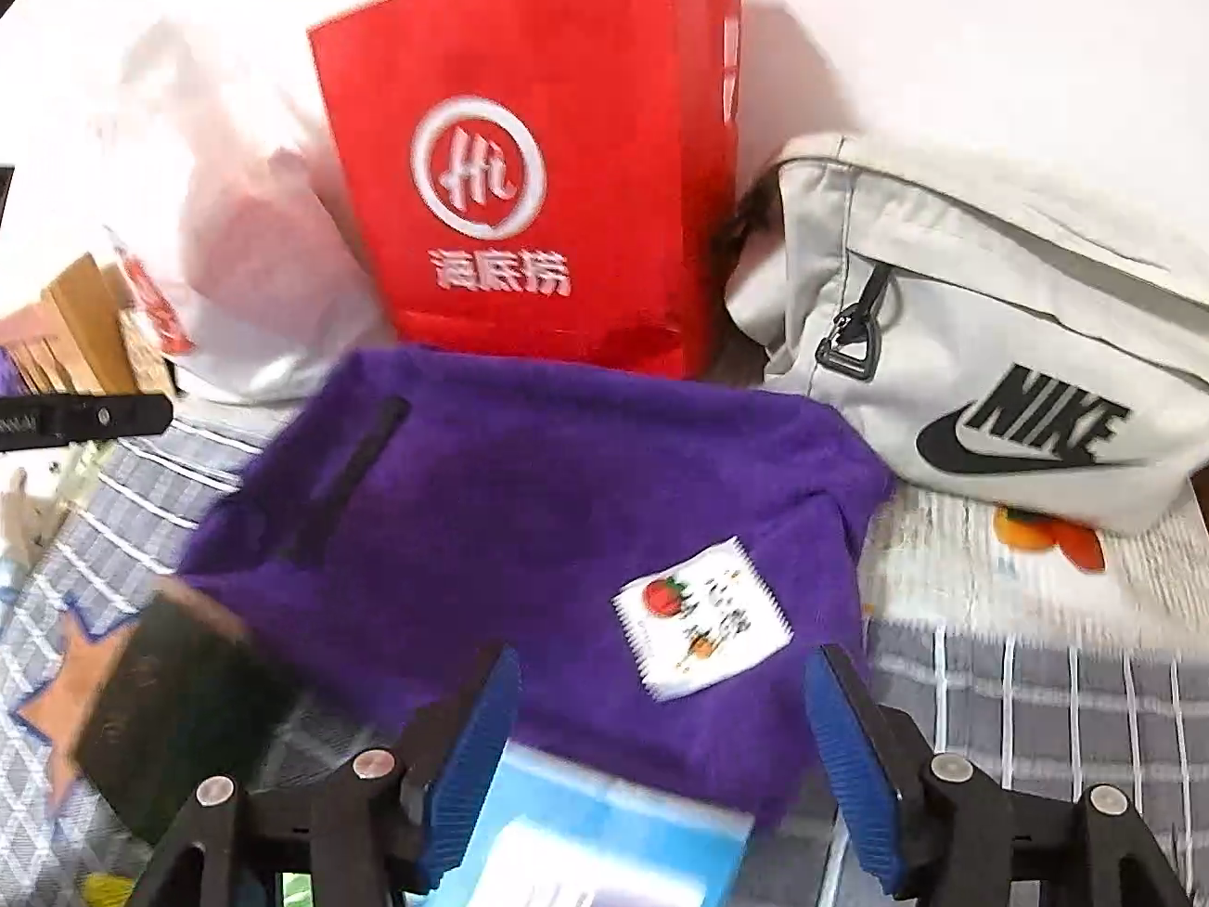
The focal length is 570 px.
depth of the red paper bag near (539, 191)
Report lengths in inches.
about 10.2 inches

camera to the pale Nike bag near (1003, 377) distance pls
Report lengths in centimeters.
about 24.2 centimeters

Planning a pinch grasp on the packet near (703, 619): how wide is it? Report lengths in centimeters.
about 6.6 centimeters

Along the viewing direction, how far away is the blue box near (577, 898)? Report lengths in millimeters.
about 138 millimeters

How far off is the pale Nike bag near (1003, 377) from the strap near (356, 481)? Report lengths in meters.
about 0.371 meters

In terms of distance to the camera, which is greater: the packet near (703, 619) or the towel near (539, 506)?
the towel

